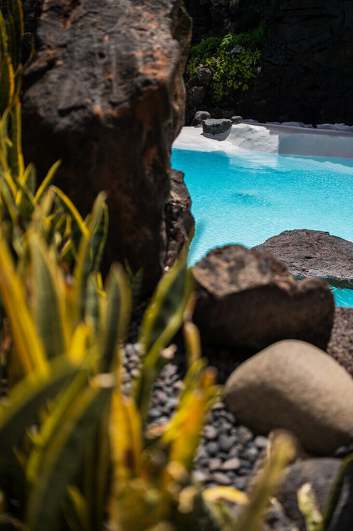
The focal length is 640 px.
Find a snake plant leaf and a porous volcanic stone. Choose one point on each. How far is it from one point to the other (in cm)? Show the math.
Snake plant leaf: pixel (162, 324), depth: about 187.1 cm
Porous volcanic stone: pixel (258, 301), depth: about 221.8 cm
Offset in the image plane: about 32.8 cm
Depth offset = 221.8 - 187.1 = 34.7 cm
Straight-line distance = sqrt(offset in the image plane^2 + depth offset^2) = sqrt(32.8^2 + 34.7^2) = 47.7 cm
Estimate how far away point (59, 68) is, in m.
2.385
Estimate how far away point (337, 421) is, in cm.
206.1
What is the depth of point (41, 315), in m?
1.791
